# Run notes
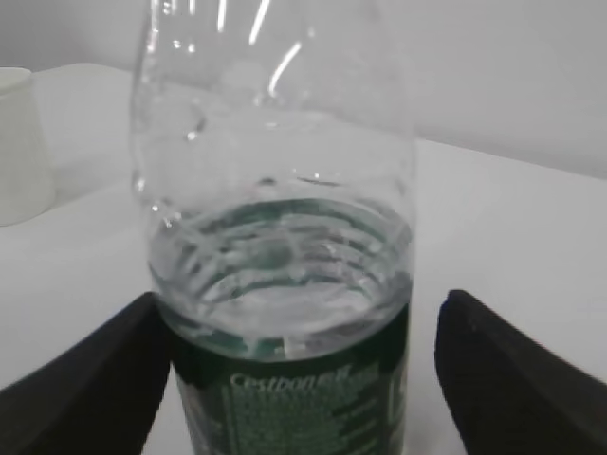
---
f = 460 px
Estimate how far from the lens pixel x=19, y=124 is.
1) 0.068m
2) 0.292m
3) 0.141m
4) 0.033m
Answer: 2) 0.292m
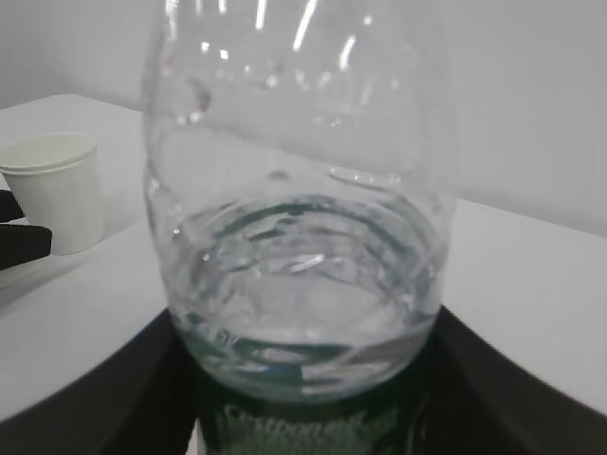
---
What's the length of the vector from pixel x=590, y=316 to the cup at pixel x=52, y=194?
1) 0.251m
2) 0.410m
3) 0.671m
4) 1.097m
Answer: 2) 0.410m
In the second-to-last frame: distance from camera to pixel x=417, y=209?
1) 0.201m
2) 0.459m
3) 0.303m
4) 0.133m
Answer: 3) 0.303m
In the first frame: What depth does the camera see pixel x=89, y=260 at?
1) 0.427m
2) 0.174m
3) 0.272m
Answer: 3) 0.272m
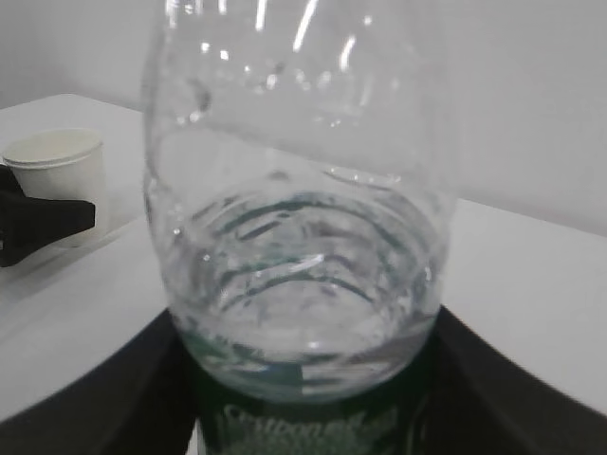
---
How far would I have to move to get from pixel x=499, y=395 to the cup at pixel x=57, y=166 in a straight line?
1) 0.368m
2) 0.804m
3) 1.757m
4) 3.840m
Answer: 1) 0.368m
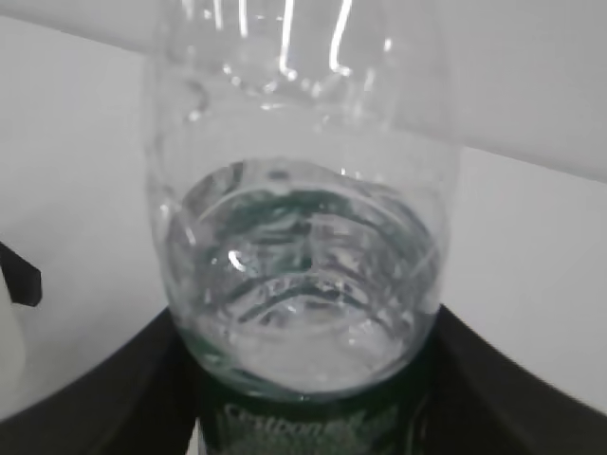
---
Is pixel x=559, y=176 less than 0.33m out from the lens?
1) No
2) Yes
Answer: 1) No
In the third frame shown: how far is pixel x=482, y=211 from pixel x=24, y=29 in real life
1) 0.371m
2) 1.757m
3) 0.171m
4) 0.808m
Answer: 4) 0.808m
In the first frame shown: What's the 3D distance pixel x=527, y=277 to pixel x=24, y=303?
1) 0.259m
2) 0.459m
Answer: 1) 0.259m
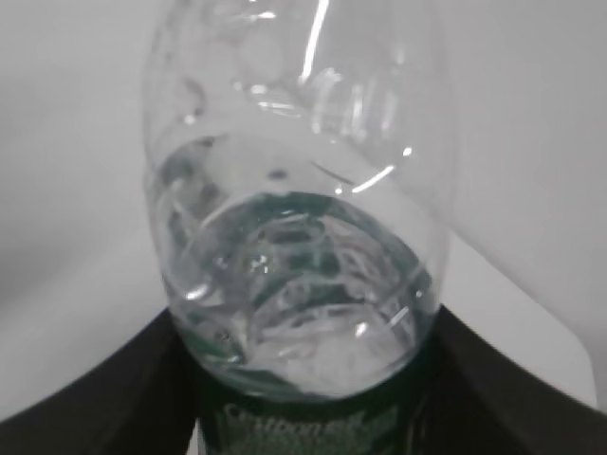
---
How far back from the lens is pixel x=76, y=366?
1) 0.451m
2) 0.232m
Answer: 2) 0.232m
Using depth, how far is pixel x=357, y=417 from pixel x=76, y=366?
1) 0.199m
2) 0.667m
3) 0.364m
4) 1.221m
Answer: 1) 0.199m
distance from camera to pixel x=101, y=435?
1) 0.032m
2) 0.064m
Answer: 2) 0.064m
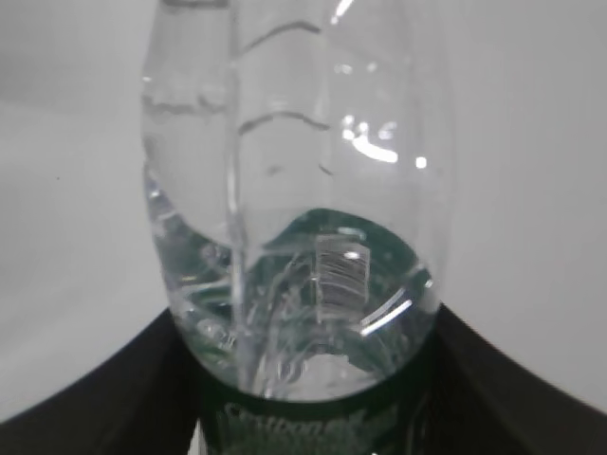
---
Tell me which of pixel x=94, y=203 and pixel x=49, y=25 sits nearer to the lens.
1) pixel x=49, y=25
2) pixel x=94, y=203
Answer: 1) pixel x=49, y=25
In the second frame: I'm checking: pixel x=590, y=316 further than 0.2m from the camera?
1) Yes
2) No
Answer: 1) Yes
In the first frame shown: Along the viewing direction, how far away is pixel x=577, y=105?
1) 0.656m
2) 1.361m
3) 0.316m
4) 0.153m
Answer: 3) 0.316m
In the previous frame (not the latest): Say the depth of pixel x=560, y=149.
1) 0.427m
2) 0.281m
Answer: 1) 0.427m
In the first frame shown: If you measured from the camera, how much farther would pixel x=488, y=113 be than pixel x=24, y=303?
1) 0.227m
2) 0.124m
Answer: 2) 0.124m
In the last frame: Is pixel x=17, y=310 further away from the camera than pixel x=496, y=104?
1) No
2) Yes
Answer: 1) No
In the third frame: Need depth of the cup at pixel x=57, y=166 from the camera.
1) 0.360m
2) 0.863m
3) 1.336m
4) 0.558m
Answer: 1) 0.360m
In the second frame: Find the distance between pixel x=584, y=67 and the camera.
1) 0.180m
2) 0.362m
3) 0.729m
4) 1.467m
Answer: 2) 0.362m
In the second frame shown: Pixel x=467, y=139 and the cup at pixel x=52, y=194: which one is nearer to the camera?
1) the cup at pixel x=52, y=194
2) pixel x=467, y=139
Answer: 1) the cup at pixel x=52, y=194
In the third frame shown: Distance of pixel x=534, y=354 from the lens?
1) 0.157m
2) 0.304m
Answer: 2) 0.304m
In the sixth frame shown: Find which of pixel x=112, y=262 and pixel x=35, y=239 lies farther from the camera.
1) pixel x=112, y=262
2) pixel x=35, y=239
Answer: 1) pixel x=112, y=262
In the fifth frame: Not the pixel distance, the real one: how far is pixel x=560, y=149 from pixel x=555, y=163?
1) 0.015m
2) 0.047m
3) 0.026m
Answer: 1) 0.015m
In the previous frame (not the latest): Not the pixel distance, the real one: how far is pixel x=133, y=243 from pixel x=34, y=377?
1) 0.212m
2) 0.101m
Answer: 2) 0.101m
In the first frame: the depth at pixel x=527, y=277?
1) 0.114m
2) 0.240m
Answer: 2) 0.240m
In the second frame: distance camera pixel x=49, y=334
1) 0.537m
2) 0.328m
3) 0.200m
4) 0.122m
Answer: 2) 0.328m
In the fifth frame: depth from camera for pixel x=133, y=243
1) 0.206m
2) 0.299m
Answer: 2) 0.299m
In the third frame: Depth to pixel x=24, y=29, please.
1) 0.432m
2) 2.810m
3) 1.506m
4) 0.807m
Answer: 4) 0.807m
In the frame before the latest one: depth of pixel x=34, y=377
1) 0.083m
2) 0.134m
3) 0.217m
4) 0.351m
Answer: 3) 0.217m
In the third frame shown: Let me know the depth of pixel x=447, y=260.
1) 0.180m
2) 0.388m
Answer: 2) 0.388m
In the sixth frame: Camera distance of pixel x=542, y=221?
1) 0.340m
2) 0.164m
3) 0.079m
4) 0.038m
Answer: 1) 0.340m
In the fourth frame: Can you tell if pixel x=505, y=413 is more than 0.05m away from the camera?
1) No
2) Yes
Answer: 2) Yes
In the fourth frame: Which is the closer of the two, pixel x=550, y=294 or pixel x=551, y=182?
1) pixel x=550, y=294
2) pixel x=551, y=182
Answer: 1) pixel x=550, y=294
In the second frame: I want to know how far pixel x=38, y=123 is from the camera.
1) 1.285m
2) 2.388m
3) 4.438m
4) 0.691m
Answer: 4) 0.691m
